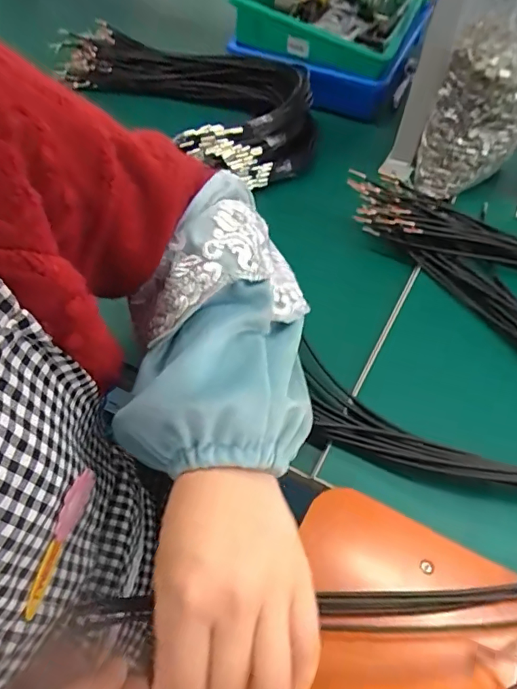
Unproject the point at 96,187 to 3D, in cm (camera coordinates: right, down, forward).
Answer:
(-8.8, -8.5, 26.5)

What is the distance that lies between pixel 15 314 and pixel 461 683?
320 millimetres

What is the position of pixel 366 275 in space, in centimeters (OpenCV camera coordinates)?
(12.7, -8.1, 57.6)

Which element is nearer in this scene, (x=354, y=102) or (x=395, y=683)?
(x=395, y=683)

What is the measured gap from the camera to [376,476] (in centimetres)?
38.0

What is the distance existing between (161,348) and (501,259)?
15.59 inches

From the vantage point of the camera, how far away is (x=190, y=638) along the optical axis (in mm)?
220

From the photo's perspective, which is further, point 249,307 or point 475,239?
point 475,239

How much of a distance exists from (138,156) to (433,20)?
33.68 inches

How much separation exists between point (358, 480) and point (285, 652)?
0.548ft

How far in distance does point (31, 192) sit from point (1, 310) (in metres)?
0.054

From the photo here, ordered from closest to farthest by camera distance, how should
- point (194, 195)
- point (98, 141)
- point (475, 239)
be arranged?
point (98, 141), point (194, 195), point (475, 239)

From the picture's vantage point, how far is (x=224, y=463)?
266mm

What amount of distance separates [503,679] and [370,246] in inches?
16.52

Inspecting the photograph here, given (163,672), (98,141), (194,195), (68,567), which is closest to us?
(163,672)

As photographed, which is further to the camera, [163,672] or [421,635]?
[421,635]

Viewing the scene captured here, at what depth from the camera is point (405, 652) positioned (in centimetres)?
29.6

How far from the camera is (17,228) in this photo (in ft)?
0.702

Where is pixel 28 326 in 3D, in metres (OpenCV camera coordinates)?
(-0.107, -0.008, 0.228)

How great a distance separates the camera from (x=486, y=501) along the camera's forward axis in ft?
1.226

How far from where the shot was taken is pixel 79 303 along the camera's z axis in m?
0.249

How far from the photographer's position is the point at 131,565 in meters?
0.419

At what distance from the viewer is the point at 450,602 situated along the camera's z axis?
308 millimetres
